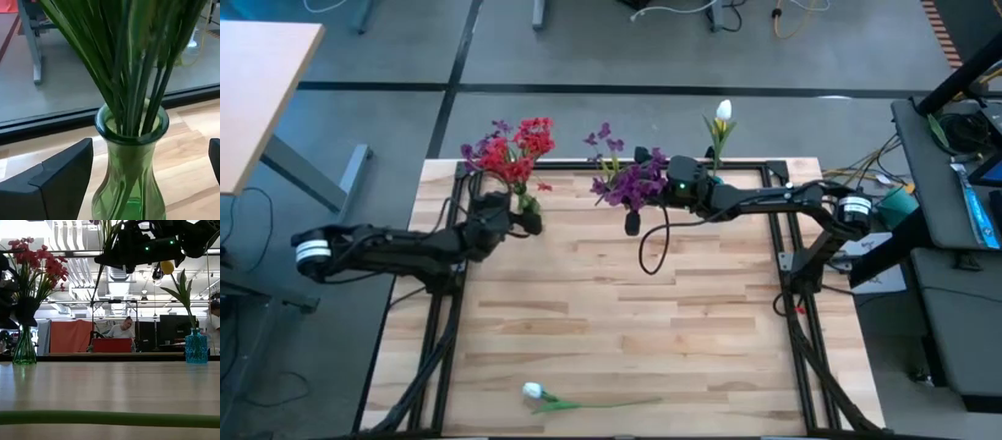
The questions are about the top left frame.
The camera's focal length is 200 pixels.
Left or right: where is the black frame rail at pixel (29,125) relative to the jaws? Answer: Left
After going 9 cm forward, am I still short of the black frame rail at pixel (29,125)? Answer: Yes
